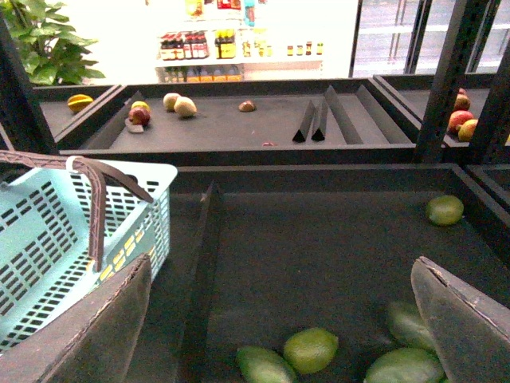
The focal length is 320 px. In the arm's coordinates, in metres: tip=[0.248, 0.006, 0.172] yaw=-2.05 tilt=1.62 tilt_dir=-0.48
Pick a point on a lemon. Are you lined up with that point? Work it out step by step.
Lemon: at (311, 349)
Going straight down, the gripper lands: below the image
Gap right in the image ≈ 0.059 m
Gap up in the image ≈ 0.218 m
Image right, in the arm's axes = (cos(yaw), sin(yaw)) = (cos(-2.05), sin(-2.05)) = (-0.461, -0.887)
Image up, in the arm's axes = (-sin(yaw), cos(yaw)) = (0.887, -0.461)
Move = gap right × image right + gap up × image up = 0.059 × (-0.461, -0.887) + 0.218 × (0.887, -0.461) = (0.166, -0.153) m
New position = tip + move = (0.248, 0.006) + (0.166, -0.153) = (0.414, -0.147) m
Length of the move = √(0.166² + (-0.153)²) = 0.226 m
Lined up (within 0.02 m)? 0.226 ≥ 0.02, so no
